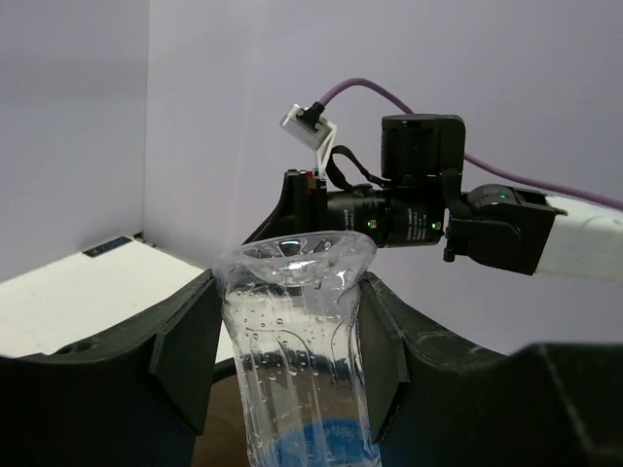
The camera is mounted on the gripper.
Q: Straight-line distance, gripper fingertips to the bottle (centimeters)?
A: 1.7 centimetres
